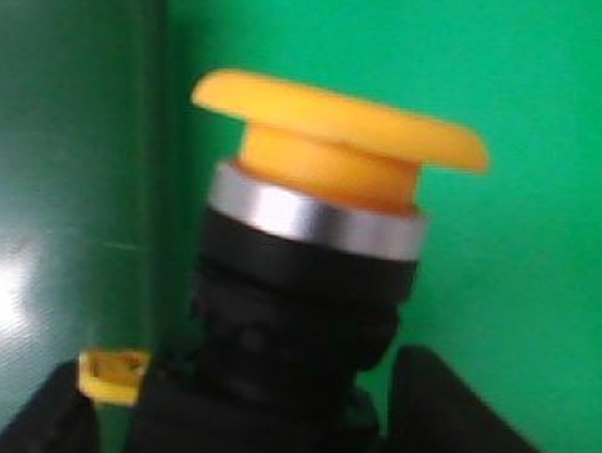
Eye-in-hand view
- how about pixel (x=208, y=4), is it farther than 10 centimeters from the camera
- yep
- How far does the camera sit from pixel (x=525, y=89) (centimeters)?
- around 30.0 centimeters
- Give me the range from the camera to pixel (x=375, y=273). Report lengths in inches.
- around 4.1 inches
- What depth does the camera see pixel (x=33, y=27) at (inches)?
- around 8.1 inches
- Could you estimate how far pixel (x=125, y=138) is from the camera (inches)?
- around 8.2 inches
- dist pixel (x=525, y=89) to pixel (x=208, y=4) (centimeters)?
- around 10.9 centimeters
